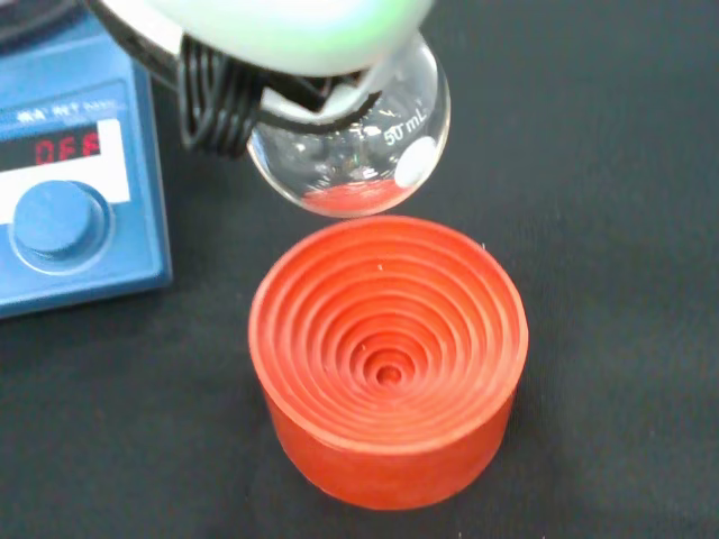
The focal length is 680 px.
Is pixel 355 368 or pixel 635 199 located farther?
pixel 635 199

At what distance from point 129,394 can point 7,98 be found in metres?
0.148

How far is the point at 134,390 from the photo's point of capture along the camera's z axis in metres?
0.279

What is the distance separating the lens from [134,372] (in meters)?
0.284

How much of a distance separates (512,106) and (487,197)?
73mm

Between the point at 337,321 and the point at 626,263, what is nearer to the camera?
the point at 337,321

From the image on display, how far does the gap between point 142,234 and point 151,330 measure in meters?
0.042

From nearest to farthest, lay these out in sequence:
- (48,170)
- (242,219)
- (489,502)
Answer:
(489,502)
(48,170)
(242,219)

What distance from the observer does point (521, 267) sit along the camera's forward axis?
1.026 feet

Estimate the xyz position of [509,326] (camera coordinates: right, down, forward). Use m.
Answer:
(0.053, 0.020, 0.247)

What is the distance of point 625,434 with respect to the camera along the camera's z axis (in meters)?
0.267

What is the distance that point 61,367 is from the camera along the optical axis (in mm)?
286

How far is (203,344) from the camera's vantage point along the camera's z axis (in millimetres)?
292

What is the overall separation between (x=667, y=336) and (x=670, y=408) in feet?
0.109

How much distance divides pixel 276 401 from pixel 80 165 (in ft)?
0.483

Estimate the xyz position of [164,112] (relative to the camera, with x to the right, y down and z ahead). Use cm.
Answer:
(-11.0, -8.8, 38.3)

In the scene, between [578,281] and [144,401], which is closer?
[144,401]

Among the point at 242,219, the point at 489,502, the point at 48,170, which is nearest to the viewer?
the point at 489,502

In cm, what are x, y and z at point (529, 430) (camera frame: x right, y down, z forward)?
(6.5, 6.2, 26.8)

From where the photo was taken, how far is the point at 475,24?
0.431 meters

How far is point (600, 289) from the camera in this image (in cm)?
30.6

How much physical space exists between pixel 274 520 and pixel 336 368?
5.8 cm

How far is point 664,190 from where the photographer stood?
1.119 ft
